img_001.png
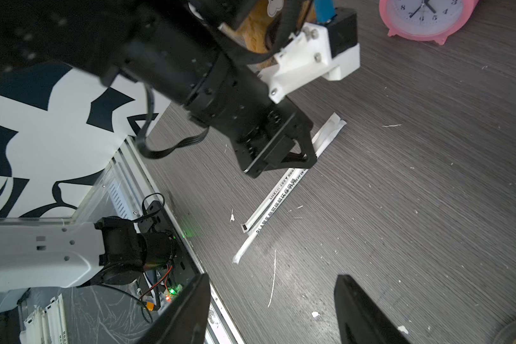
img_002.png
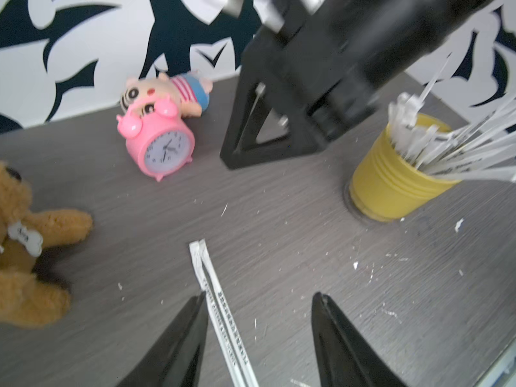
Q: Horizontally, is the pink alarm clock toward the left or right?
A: Left.
